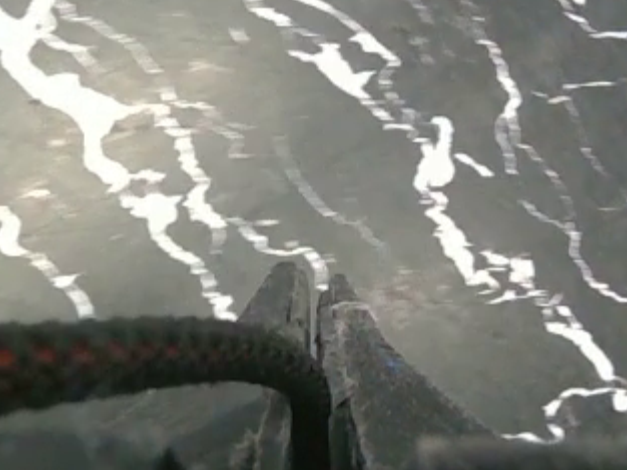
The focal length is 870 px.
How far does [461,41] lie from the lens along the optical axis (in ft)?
0.846

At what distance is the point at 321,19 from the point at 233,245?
70mm

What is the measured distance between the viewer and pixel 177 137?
0.752ft

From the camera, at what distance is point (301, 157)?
23.9 cm

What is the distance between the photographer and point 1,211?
0.703 ft

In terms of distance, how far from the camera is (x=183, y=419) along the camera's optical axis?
0.086 metres

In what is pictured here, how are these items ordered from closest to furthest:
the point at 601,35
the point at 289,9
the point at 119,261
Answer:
the point at 119,261 < the point at 289,9 < the point at 601,35

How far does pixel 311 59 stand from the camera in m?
0.243

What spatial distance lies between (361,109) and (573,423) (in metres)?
0.111

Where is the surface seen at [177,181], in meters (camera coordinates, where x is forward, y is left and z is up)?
(0.228, 0.036, 0.014)

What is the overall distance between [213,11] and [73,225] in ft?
0.229

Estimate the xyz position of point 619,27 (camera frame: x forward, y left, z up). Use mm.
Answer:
(276, -100, 68)

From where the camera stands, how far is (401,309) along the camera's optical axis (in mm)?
243

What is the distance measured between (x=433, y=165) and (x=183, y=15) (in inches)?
3.24

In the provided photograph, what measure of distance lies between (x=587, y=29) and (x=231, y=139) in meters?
0.123

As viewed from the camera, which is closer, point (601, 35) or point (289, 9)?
point (289, 9)

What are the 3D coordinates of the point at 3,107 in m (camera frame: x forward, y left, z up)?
(0.217, 0.078, 0.032)

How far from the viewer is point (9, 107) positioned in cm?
21.7

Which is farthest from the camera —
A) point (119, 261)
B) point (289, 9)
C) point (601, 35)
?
point (601, 35)

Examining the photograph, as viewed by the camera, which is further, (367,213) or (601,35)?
(601,35)

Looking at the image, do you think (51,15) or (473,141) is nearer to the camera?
(51,15)

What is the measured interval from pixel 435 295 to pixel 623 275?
6.4 centimetres

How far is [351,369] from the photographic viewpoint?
0.098 m
